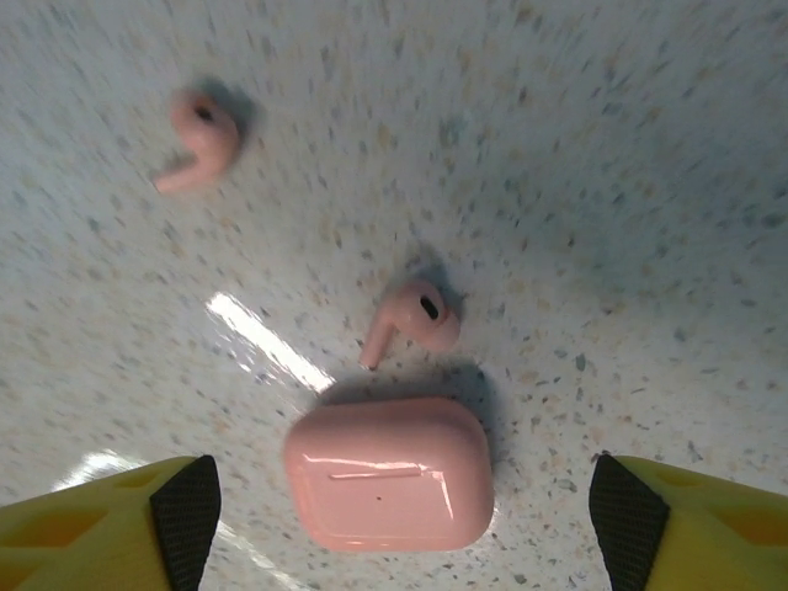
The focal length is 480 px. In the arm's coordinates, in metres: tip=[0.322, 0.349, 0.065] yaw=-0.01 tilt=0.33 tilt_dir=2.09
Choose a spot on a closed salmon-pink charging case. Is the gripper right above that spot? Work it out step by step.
Closed salmon-pink charging case: pixel (387, 474)
Going straight down, the gripper lands at: (428, 394)
Gap right in the picture ≈ -0.010 m
Gap up in the picture ≈ -0.019 m
Picture right, in the arm's axes = (cos(yaw), sin(yaw)) = (cos(-0.01), sin(-0.01)) = (1.000, -0.010)
Picture up, in the arm's axes = (-sin(yaw), cos(yaw)) = (0.010, 1.000)
Move = gap right * picture right + gap up * picture up = -0.010 * (1.000, -0.010) + (-0.019) * (0.010, 1.000) = (-0.010, -0.019) m
New position = tip + move = (0.322, 0.349) + (-0.010, -0.019) = (0.312, 0.330) m
Distance to move = sqrt((-0.010)^2 + (-0.019)^2) = 0.021 m
Lined up (within 0.02 m)? 0.021 >= 0.02, so no
